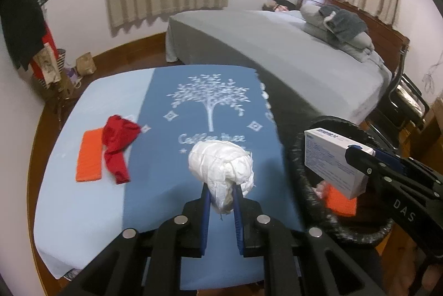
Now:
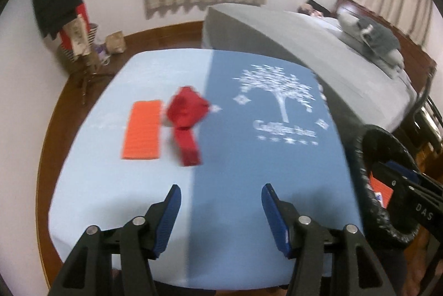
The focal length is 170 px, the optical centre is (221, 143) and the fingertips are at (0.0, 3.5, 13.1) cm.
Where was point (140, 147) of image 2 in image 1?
[88, 170]
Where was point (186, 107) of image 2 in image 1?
[113, 134]
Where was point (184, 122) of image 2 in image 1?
[113, 148]
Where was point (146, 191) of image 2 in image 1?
[92, 207]
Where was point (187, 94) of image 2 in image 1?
[113, 123]
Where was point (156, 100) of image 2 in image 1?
[99, 129]
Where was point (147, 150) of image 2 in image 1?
[93, 173]
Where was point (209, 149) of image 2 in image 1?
[138, 167]
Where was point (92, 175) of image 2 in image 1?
[58, 197]
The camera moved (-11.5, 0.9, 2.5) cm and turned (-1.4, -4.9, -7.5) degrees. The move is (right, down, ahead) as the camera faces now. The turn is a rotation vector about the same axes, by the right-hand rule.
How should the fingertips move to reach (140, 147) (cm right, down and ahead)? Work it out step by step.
In image 1: (88, 170)
Lens distortion: too large to triangulate
Depth ≈ 25.9 cm
Right of the camera ≈ -13.2 cm
Down from the camera ≈ 0.7 cm
Offset = (right, down, depth) - fingertips = (-13.2, 0.7, 25.9) - (0.0, 3.5, 13.1) = (-13.2, -2.8, 12.8) cm
Would closing now pinch that exact spot? no
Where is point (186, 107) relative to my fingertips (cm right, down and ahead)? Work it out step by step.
In image 1: (113, 134)
Lens distortion: too large to triangulate
Depth ≈ 25.1 cm
Right of the camera = (x - centre x) · depth / focal length = (186 - 221) · 25.1 / 170 = -5.2 cm
Down from the camera = (y - centre y) · depth / focal length = (107 - 143) · 25.1 / 170 = -5.3 cm
Offset = (right, down, depth) - fingertips = (-5.2, -5.3, 25.1) - (0.0, 3.5, 13.1) = (-5.2, -8.8, 12.0) cm
Would closing now pinch that exact spot? no
